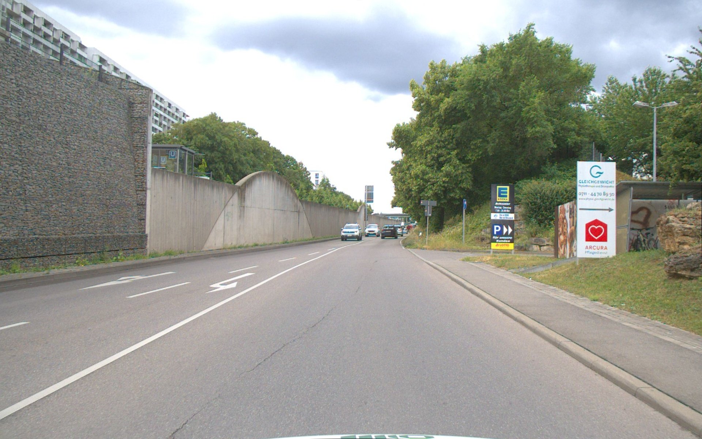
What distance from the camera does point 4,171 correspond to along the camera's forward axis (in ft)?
49.1

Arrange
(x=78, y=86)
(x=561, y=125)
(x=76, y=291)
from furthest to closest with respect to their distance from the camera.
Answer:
(x=561, y=125) > (x=78, y=86) > (x=76, y=291)

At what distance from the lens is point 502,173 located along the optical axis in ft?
146

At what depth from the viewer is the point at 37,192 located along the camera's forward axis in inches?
636

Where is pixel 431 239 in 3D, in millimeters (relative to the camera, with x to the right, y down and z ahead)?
(5050, 1473, 39655)

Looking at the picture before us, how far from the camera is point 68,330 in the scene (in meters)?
8.34

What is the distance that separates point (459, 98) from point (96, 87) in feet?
87.1

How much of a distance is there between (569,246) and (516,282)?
1007 centimetres

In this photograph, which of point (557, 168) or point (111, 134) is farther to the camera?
point (557, 168)

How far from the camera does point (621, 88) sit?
2286 inches

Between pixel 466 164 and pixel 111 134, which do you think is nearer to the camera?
pixel 111 134

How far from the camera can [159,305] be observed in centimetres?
1089

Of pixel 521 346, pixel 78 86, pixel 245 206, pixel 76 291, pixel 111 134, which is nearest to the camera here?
pixel 521 346

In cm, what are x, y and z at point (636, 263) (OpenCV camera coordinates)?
(646, 105, 1363)

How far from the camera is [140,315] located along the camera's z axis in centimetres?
966

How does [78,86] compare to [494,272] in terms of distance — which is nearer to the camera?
[494,272]

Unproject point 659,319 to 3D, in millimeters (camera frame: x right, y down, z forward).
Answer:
(4631, 1506, 9029)

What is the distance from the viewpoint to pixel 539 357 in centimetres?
684

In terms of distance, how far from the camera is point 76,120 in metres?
18.3

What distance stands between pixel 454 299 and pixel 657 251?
5.77 meters

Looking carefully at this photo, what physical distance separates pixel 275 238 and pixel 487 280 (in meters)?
27.7

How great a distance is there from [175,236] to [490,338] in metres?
18.9

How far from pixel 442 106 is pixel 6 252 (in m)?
33.4
